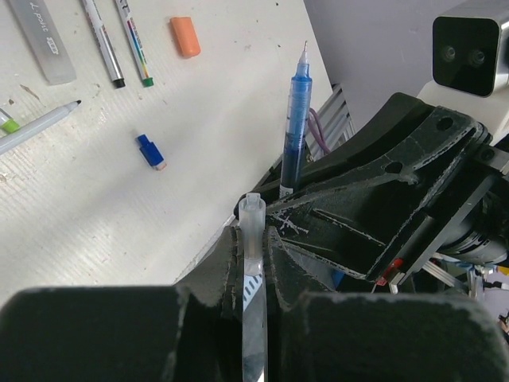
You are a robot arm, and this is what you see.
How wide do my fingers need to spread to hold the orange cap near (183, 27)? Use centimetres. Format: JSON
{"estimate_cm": 2.3}
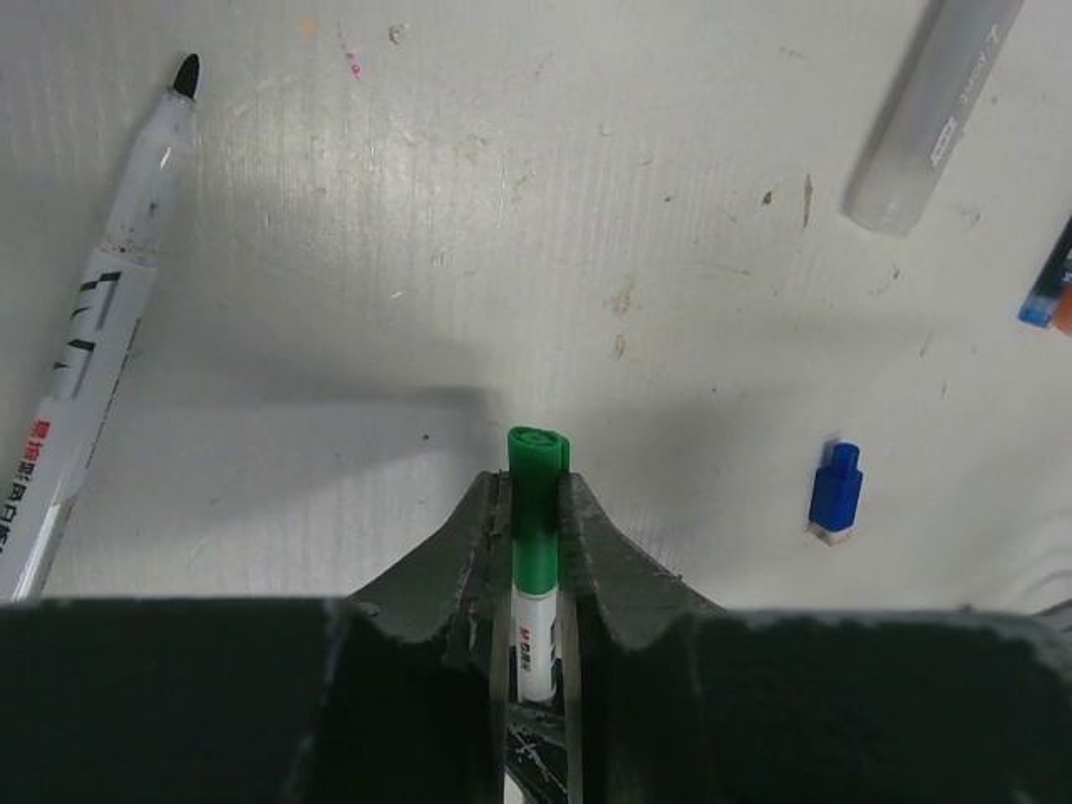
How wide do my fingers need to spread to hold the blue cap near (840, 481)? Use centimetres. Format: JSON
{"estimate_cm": 1.6}
